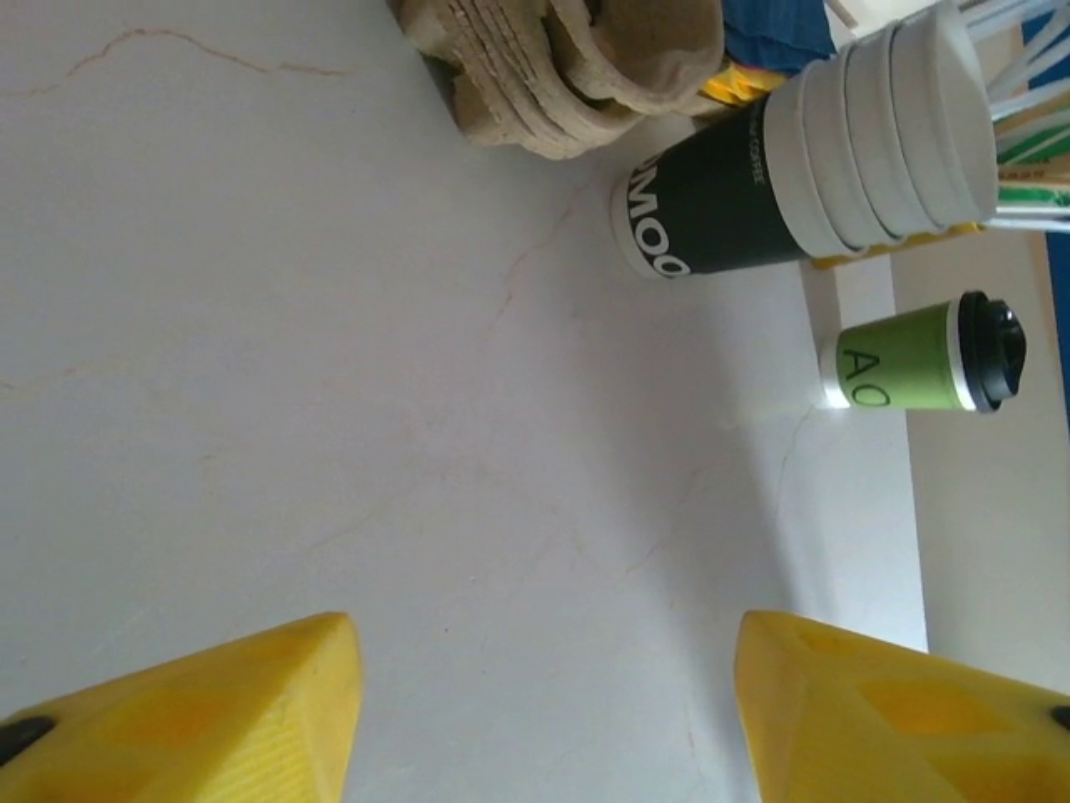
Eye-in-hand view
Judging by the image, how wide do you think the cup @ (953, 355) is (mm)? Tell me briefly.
About 73 millimeters across.
